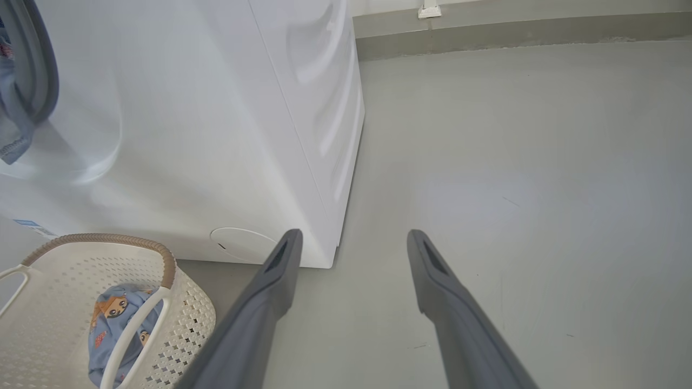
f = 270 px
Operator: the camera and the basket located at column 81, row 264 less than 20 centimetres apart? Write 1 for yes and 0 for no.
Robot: 0
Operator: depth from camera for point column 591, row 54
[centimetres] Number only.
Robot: 63.1
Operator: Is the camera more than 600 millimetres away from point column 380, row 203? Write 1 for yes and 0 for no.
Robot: 0
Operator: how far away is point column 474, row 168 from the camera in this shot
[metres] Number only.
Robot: 0.474
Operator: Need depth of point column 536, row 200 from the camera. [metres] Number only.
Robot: 0.409
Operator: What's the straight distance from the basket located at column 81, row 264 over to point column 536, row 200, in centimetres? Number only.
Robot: 71.8
